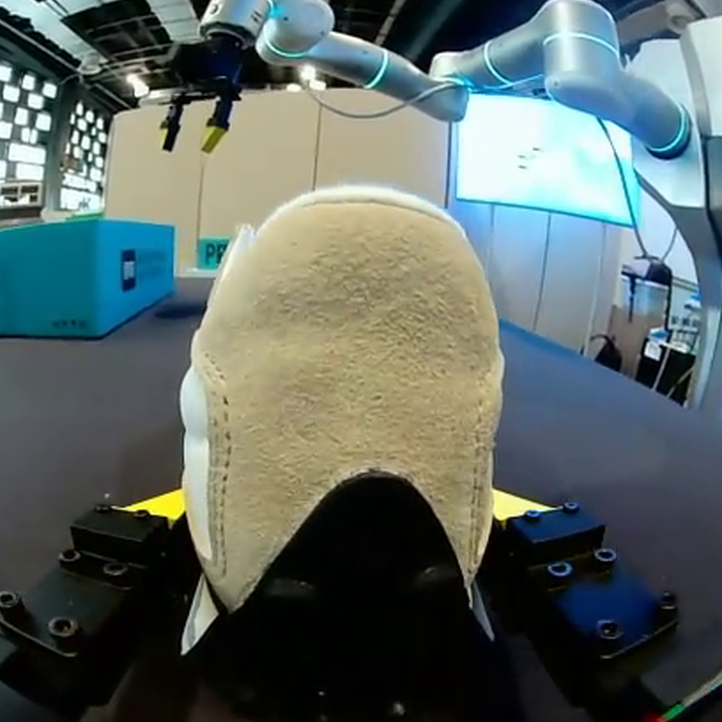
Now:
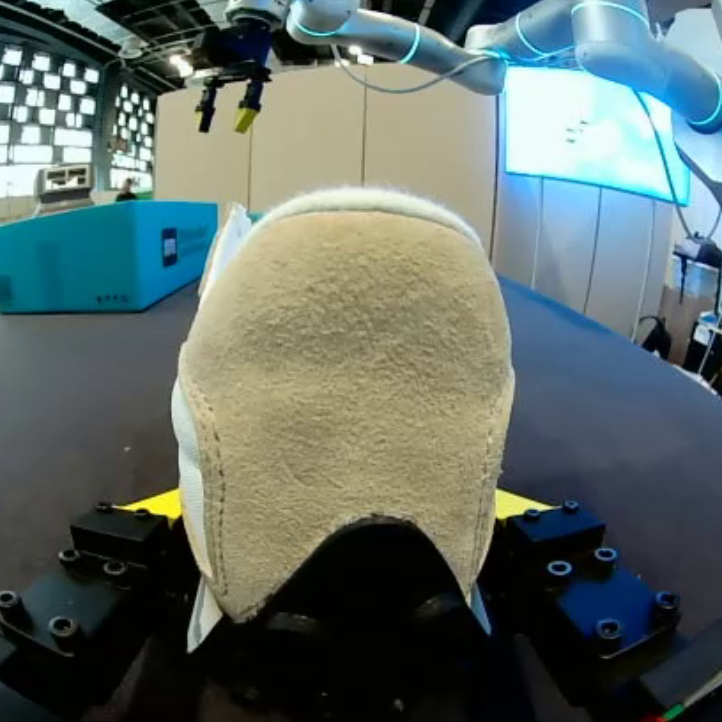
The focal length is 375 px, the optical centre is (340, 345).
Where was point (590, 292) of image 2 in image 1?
[538, 314]
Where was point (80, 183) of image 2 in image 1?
[32, 201]
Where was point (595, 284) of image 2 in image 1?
[544, 305]
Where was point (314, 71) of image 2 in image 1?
[272, 94]
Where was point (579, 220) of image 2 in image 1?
[528, 244]
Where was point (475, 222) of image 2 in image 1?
hidden
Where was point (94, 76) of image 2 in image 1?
[52, 91]
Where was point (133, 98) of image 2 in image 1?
[88, 116]
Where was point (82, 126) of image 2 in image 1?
[36, 142]
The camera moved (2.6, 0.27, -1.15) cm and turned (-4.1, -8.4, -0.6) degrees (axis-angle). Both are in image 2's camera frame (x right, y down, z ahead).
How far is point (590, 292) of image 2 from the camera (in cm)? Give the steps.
In image 1: (538, 314)
Lens distortion: too large to triangulate
Depth by eye ≈ 215.5 cm
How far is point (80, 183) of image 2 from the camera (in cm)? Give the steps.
In image 1: (32, 201)
Lens distortion: too large to triangulate
Depth by eye ≈ 277.7 cm
